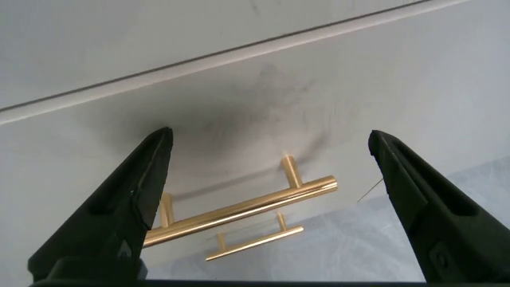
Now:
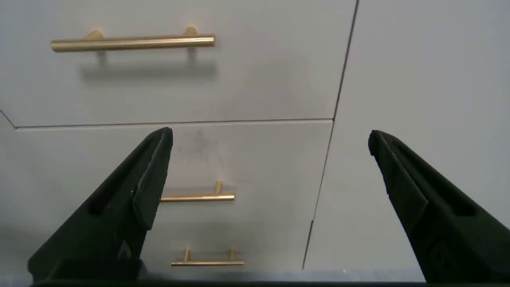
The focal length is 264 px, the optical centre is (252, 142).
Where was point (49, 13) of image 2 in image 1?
out of view
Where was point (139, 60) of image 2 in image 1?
out of view
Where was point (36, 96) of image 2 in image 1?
out of view
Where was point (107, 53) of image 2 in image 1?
out of view
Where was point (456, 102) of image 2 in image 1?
out of view
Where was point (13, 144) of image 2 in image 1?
out of view
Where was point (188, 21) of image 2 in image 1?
out of view
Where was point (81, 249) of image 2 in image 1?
on the gripper
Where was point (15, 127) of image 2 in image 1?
out of view
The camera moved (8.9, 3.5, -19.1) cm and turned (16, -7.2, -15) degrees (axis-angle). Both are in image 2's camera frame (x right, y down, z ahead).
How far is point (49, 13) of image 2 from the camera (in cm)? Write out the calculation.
In image 1: out of view, so can't triangulate
Depth by eye: about 24.8 cm
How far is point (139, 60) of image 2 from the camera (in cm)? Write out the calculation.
In image 1: out of view, so can't triangulate
Depth by eye: about 28.6 cm
